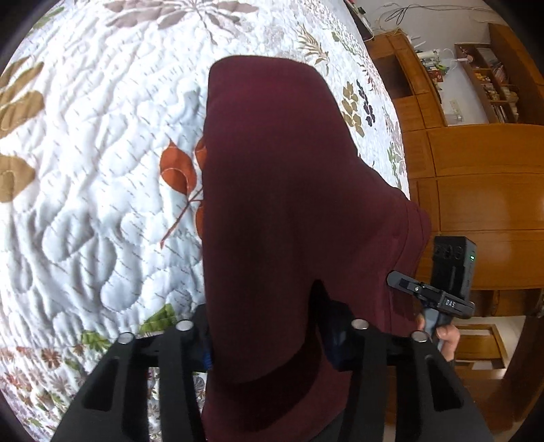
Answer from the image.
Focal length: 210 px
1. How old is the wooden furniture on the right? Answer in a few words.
Can't tell from the photo.
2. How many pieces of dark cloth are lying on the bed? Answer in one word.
One
3. Point 198,192 — depth (millimetres)? Tell me briefly.
Roughly 110 millimetres.
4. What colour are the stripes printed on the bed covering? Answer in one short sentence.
The bed covering isn't striped; it has a floral print.
5. Less than 51 millimetres from the camera: is that where point 110,186 is? Yes or no?
No
